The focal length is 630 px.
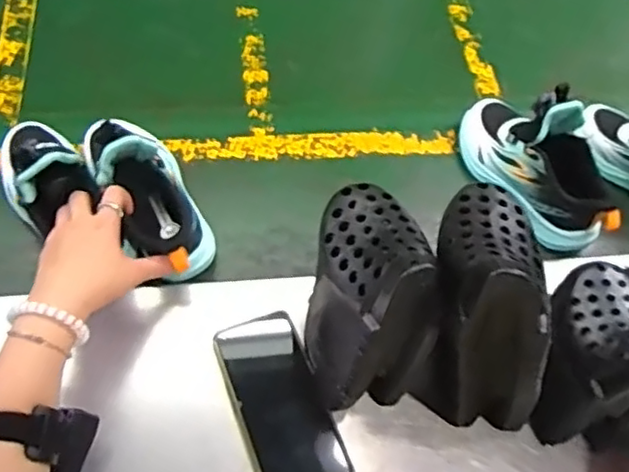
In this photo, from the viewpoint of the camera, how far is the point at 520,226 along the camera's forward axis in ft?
1.581

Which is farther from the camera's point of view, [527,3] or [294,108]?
[527,3]

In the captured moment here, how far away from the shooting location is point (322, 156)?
73.4 cm

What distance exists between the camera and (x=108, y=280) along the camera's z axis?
497 mm

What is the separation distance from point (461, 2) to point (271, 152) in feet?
1.285

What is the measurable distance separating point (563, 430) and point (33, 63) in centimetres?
69.9

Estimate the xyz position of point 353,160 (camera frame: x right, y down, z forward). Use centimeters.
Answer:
(4.3, -9.0, 73.8)

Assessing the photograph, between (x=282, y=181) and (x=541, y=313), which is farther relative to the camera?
(x=282, y=181)

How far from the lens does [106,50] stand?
0.757 metres

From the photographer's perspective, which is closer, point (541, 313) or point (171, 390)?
point (541, 313)

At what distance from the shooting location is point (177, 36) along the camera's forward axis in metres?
0.788

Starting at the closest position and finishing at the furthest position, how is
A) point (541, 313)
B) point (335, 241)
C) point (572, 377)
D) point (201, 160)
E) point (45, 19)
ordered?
point (541, 313) → point (335, 241) → point (572, 377) → point (201, 160) → point (45, 19)

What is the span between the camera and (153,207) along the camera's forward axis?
2.069 feet

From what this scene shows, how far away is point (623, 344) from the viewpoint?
517 millimetres

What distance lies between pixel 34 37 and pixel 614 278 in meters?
0.704

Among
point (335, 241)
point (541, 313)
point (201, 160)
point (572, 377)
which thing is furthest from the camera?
point (201, 160)

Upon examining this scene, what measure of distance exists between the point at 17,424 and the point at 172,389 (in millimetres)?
170

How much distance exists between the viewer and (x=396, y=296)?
0.427 metres

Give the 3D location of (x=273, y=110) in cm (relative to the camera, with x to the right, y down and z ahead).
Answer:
(-5.2, -15.4, 75.7)

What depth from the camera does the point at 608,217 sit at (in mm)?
654

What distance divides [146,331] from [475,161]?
41.1 centimetres

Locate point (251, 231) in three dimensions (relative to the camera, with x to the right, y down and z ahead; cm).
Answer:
(-7.0, -0.6, 67.6)

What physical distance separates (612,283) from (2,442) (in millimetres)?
489
